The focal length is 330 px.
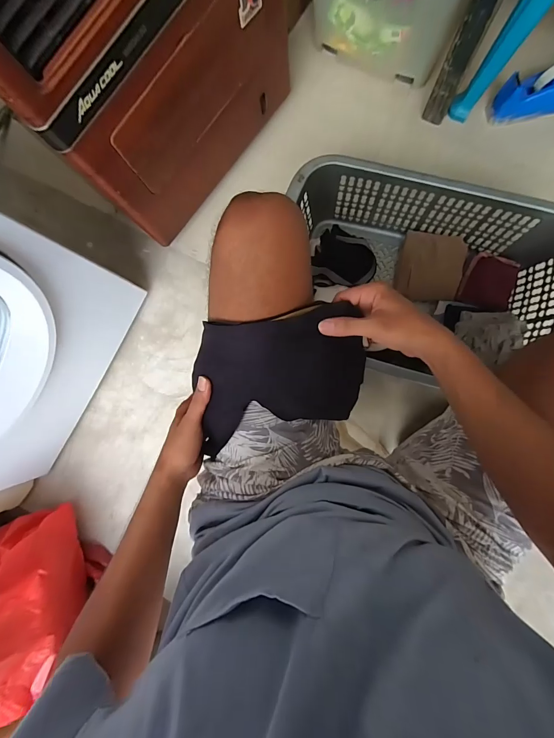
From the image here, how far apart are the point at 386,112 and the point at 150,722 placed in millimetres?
1273

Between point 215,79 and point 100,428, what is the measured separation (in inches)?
34.71

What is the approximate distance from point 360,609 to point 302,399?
0.219 m

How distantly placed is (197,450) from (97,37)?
0.590 meters

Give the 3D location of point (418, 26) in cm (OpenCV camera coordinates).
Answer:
(32.4, -78.8, 76.9)

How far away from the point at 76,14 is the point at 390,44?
721mm

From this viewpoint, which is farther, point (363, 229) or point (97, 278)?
point (363, 229)

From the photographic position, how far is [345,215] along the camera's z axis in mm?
865

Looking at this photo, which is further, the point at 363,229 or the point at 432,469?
the point at 363,229

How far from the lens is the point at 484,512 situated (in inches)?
15.96

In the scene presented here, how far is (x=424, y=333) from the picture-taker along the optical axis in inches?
14.50

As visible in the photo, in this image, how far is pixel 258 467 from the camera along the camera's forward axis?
413 mm

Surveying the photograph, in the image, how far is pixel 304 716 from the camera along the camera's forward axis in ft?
0.577

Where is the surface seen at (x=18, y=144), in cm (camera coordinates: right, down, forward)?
(-77.9, -67.9, 101.0)

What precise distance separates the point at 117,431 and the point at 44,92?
755 mm

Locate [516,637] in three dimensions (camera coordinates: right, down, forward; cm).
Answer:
(18.7, 21.0, 26.2)

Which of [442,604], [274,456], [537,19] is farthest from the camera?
[537,19]

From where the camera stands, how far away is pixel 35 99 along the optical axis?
1.496 ft

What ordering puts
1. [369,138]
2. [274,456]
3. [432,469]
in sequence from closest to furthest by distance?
[274,456]
[432,469]
[369,138]

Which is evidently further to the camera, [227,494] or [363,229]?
[363,229]

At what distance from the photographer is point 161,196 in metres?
0.753

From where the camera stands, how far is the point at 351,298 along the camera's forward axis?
413 millimetres

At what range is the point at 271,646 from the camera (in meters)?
0.221
